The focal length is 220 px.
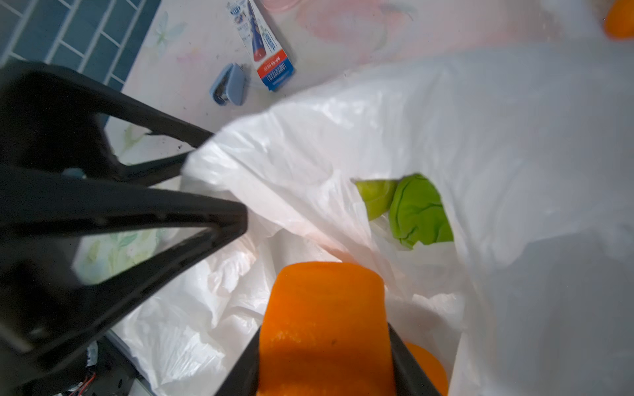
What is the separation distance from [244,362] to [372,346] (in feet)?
0.14

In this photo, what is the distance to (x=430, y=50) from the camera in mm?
263

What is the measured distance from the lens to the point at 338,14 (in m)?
0.32

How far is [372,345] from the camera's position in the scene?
7.1 centimetres

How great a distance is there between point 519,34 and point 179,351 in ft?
1.37

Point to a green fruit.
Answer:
[373, 200]

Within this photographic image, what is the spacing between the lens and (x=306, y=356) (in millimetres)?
69

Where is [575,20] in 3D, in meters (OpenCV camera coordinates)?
(0.248, -0.166, 0.215)

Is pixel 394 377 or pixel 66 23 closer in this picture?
pixel 394 377

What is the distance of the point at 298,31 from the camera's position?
34.1cm

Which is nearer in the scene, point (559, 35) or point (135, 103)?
point (135, 103)

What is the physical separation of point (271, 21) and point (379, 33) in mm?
184

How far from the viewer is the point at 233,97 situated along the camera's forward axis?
33.3 cm

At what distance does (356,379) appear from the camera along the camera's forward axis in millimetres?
66

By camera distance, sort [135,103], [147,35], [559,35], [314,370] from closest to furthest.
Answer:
[314,370]
[135,103]
[559,35]
[147,35]

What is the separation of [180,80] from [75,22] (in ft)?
0.82

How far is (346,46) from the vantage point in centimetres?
30.6

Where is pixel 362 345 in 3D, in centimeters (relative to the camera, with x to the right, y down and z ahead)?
(1.4, 4.1, 7.0)
